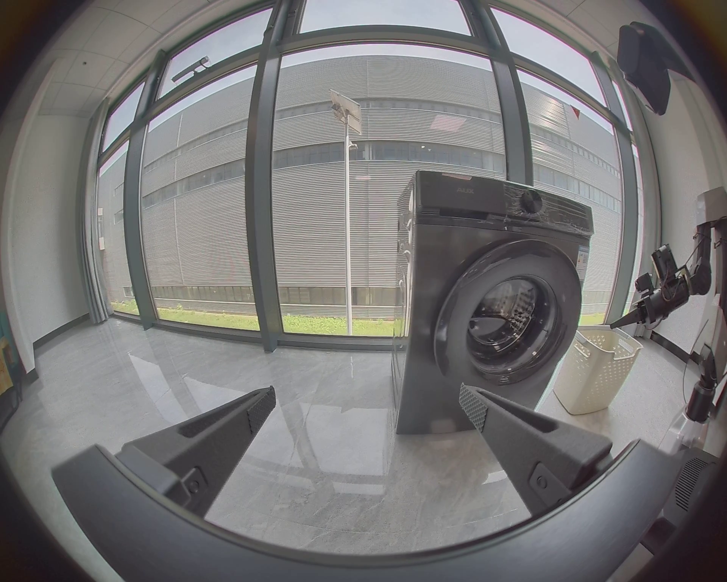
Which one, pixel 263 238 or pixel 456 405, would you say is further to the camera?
pixel 263 238

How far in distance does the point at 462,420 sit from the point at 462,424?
0.03 m

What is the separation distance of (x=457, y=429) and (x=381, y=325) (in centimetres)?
72.0

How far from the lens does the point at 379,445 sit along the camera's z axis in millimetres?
581

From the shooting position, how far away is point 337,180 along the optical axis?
3.242 ft

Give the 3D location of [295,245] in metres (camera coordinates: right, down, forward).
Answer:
(-0.388, -0.264, 1.107)

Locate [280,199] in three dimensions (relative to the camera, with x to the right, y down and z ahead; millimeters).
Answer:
(-472, -535, 1036)

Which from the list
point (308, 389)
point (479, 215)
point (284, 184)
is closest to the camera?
point (479, 215)

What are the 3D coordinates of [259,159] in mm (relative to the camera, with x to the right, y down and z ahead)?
(-551, -713, 871)

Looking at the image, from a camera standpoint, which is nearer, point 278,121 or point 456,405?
point 456,405

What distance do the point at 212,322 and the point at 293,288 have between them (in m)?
0.80

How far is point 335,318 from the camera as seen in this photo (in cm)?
121.3

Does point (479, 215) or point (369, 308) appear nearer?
point (479, 215)

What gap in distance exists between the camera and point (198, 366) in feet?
3.03

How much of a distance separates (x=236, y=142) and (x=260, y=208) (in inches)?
20.79

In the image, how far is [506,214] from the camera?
1.225 ft

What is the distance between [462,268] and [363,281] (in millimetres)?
744

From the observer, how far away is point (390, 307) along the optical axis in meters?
1.17

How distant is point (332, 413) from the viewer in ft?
2.38

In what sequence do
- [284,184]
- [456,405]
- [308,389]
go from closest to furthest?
[456,405]
[308,389]
[284,184]

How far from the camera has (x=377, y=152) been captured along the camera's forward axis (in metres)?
0.93

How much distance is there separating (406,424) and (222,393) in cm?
85.1

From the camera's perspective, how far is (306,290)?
117.8 cm
